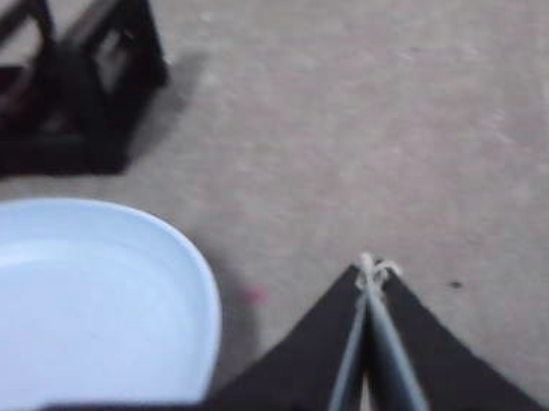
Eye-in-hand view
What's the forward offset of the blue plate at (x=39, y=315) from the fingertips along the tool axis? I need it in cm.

13.1

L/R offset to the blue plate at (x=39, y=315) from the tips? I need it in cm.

left: 14.6

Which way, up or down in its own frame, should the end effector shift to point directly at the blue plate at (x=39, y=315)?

down

